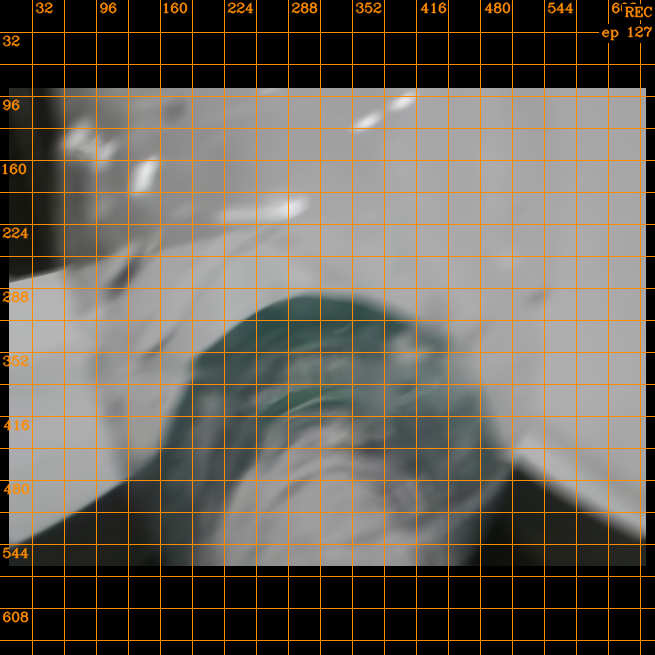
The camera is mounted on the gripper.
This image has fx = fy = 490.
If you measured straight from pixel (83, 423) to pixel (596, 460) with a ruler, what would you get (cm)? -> 50.7cm
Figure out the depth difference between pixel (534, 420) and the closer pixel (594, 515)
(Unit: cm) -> 47.6cm
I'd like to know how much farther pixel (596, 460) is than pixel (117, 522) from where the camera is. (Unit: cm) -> 43.0cm
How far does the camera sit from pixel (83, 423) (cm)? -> 46.6cm
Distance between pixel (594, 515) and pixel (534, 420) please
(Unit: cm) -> 52.0cm
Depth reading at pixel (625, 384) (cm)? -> 44.5cm
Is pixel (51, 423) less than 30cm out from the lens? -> no
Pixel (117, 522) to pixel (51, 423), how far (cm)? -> 46.4cm
